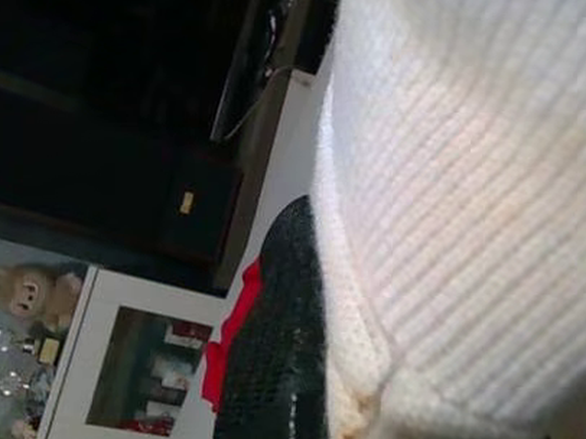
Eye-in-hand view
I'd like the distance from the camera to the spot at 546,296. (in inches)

2.2in.

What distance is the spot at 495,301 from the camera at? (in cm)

5.7cm.

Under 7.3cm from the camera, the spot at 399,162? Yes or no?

Yes.

